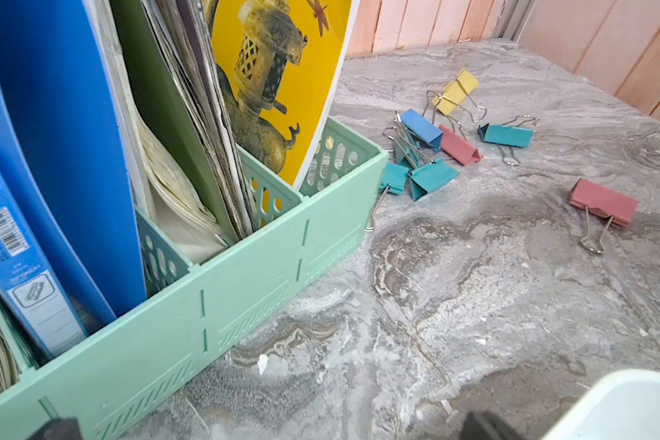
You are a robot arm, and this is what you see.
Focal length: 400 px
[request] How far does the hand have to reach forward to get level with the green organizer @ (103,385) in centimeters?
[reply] About 7.0 cm.
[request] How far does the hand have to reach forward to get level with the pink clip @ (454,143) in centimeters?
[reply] About 34.8 cm.
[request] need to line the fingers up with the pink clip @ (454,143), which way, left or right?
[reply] It's right for the pink clip @ (454,143).
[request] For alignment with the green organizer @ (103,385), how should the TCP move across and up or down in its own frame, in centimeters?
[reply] It's 7.8 cm left and 7.0 cm down.
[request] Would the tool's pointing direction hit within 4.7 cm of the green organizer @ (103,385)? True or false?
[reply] False.
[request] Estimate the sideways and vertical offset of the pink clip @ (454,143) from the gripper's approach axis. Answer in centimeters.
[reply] Shift 19.7 cm right and 5.6 cm down.
